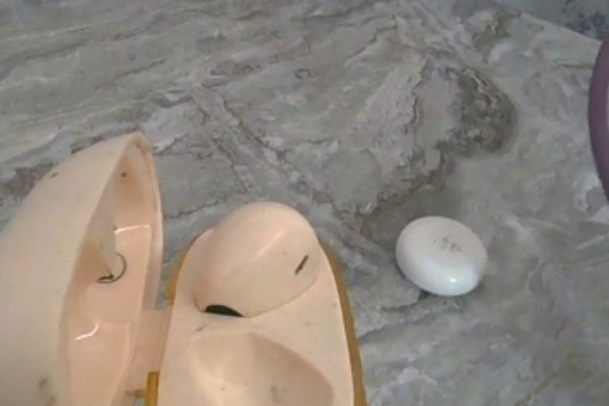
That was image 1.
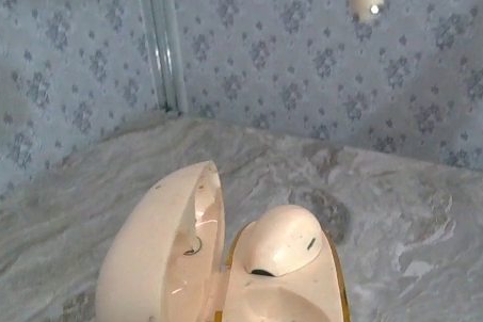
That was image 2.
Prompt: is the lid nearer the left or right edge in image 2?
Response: Left

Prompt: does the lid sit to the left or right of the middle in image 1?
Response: Left

